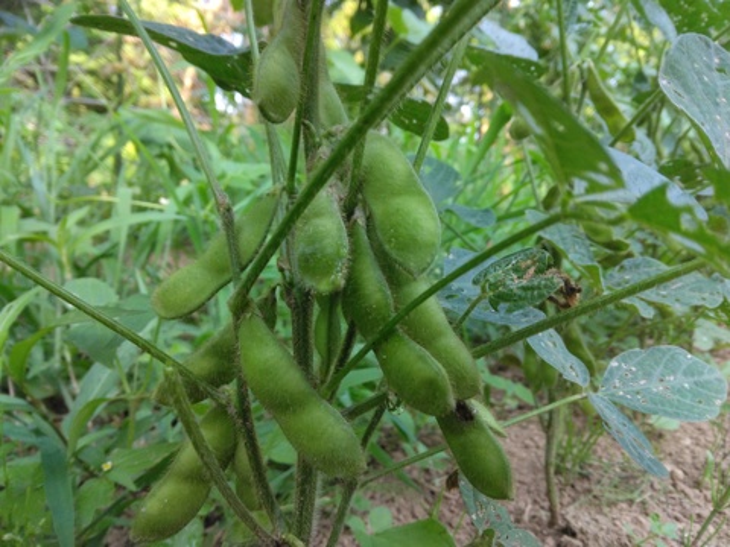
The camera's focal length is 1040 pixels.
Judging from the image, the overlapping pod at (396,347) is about 5.2 cm long.
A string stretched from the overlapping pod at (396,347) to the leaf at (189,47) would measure 11.6 cm.
